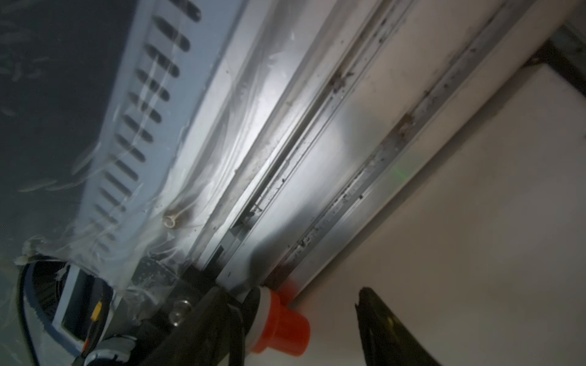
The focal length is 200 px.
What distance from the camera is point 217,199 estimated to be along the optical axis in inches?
4.05

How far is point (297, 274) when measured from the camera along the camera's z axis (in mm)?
109

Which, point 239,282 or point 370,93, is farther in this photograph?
point 239,282

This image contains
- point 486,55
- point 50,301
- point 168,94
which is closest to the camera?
point 486,55

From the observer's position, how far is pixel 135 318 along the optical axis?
0.109m

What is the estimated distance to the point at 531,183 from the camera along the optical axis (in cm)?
8.0

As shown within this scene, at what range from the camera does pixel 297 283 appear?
0.110 meters

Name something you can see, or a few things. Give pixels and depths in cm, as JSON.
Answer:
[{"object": "orange stamp", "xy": [282, 330], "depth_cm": 9.7}]

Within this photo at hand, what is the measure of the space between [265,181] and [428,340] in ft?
0.383

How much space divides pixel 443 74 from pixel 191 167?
0.363ft

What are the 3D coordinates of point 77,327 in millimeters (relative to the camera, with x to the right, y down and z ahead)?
(-121, 77, 115)

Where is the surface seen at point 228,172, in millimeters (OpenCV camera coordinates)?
(-30, -5, 98)

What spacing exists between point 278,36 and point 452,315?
144 mm

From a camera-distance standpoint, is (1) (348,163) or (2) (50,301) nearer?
(1) (348,163)

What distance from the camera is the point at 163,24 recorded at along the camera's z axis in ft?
0.268

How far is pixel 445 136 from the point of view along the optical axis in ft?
0.258

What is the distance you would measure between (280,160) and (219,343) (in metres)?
0.080

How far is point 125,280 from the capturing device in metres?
0.122
